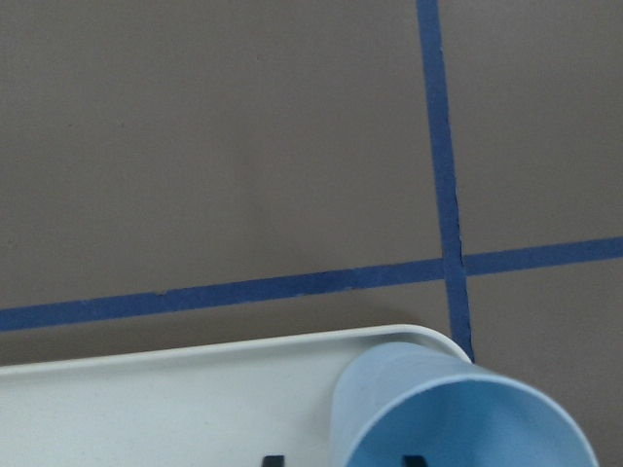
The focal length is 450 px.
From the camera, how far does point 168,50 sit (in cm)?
20.1

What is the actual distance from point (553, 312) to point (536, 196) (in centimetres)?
5.5

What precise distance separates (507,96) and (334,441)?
0.548 ft

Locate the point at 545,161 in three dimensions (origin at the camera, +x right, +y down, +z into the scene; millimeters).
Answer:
(109, -35, 210)

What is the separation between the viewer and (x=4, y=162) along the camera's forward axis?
0.197 metres

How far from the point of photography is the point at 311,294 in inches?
8.03

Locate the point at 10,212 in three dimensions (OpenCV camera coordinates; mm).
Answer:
(-132, -10, 197)

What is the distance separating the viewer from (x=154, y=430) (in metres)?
0.197

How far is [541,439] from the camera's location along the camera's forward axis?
0.144m

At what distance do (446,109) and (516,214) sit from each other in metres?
0.058

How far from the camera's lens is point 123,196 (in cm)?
20.0

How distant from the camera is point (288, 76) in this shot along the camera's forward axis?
8.01 inches

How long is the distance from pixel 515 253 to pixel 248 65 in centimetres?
14.9

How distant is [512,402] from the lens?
0.159m

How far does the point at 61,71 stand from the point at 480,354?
22.6 cm

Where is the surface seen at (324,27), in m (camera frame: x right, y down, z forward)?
(0.006, -0.094, 0.204)

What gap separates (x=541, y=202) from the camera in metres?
0.210

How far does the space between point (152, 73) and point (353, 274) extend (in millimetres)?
127
